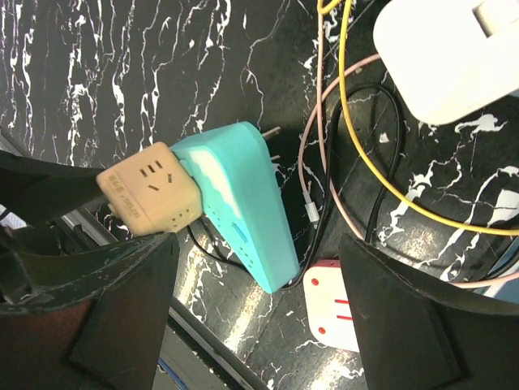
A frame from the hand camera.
Toward which side of the frame must the teal triangular adaptor at [239, 203] be moved to get to the white block at [442, 57]? Say left or right.
Right.
vertically in the picture, does the white block at [442, 57] go down or up to reach the teal triangular adaptor at [239, 203]?
Down.
Would a 3 cm advance along the gripper axis move the fingertips beyond the level of the teal triangular adaptor at [239, 203]? True or false?
False.
i'm wondering: would 10 cm forward take the fingertips past the white block at [442, 57]? True or false?
True.
